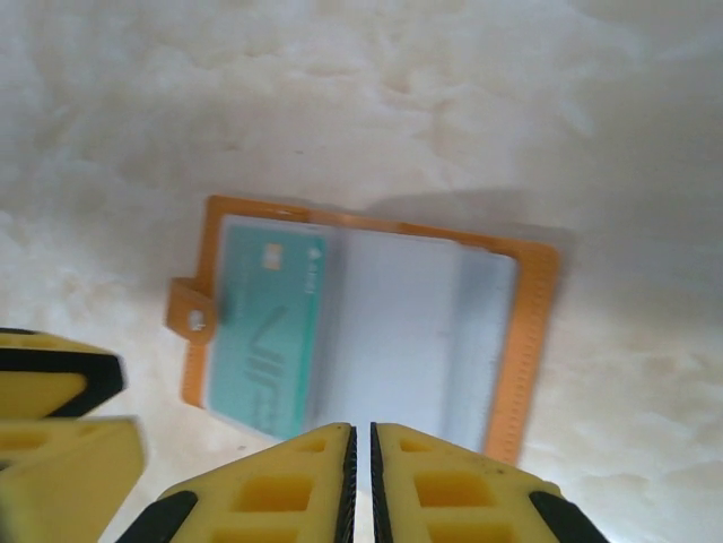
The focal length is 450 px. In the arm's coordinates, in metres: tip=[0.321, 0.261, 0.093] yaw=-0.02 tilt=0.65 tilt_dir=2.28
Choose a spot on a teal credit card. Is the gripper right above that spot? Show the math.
Teal credit card: pixel (272, 268)
Going straight down, the gripper lands at: (454, 377)
Gap right in the picture ≈ -0.078 m
Gap up in the picture ≈ 0.039 m
Picture right, in the arm's axes = (cos(yaw), sin(yaw)) = (cos(-0.02), sin(-0.02)) = (1.000, -0.020)
Picture up, in the arm's axes = (-sin(yaw), cos(yaw)) = (0.020, 1.000)
Move = gap right × picture right + gap up × picture up = -0.078 × (1.000, -0.020) + 0.039 × (0.020, 1.000) = (-0.077, 0.041) m
Goal = tip + move = (0.321, 0.261) + (-0.077, 0.041) = (0.244, 0.302) m
Distance to move = √((-0.077)² + 0.041²) = 0.087 m
Lined up (within 0.02 m)? 0.087 ≥ 0.02, so no
